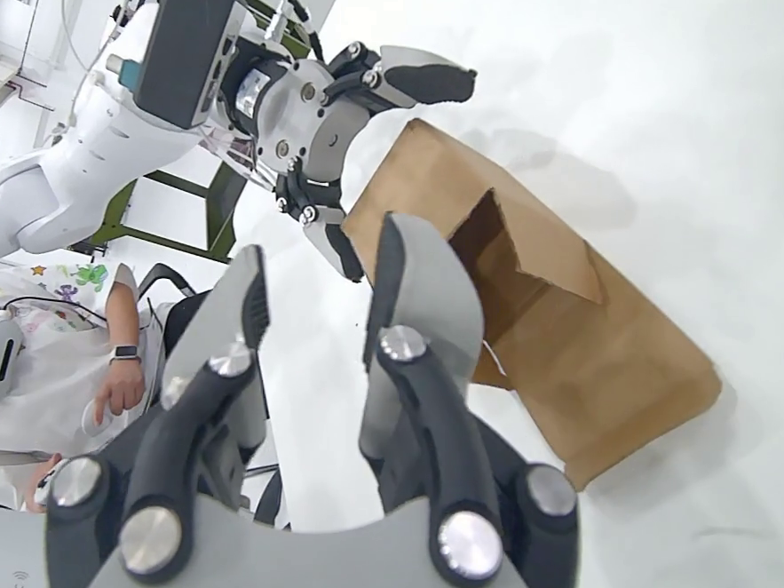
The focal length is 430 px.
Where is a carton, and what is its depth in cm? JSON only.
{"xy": [599, 365], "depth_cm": 19.4}
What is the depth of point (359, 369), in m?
0.36
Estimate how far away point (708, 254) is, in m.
0.18
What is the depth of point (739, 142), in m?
0.17
